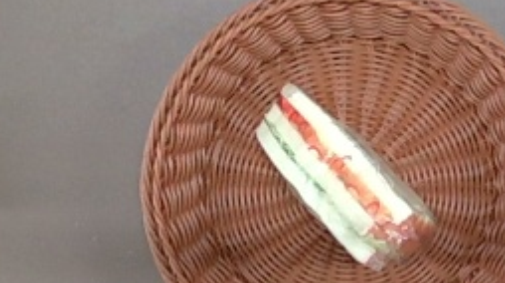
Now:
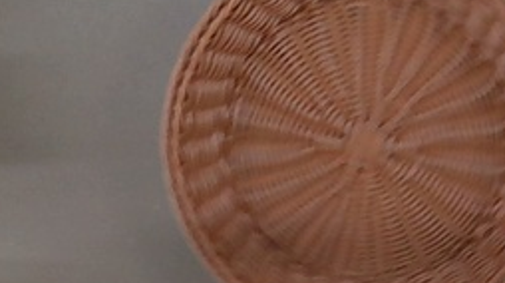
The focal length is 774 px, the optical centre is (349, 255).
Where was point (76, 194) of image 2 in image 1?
[43, 239]
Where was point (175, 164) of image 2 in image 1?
[156, 209]
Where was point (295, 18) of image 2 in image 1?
[277, 61]
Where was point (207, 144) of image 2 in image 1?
[187, 188]
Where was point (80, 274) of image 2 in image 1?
out of view
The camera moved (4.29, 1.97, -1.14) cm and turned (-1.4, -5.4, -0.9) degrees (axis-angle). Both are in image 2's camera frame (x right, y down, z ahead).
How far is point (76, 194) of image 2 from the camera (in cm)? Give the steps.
In image 1: (43, 239)
Lens distortion: small
With the camera's turn undone = (43, 239) rotated by (1.4, 5.4, 0.9) degrees = (125, 217)
Parallax in x = 125 - 76 = 49 px
Pixels from centre = 125 - 349 = -224 px
Depth = (focal length * move right - pixels from centre * move ahead) / parallax = (774 * 4.29 - (-224) * (-1.14)) / 49 = (3320.46 - 255.36) / 49 = 3065.1 / 49 = 62.6 cm
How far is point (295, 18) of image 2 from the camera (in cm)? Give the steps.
In image 1: (277, 61)
Lens distortion: small
With the camera's turn undone = (277, 61) rotated by (1.4, 5.4, 0.9) degrees = (353, 41)
Parallax in x = 353 - 295 = 58 px
Pixels from centre = 353 - 349 = 4 px
Depth = (focal length * move right - pixels from centre * move ahead) / parallax = (774 * 4.29 - 4 * (-1.14)) / 58 = (3320.46 - (-4.56)) / 58 = 3325.02 / 58 = 57.3 cm
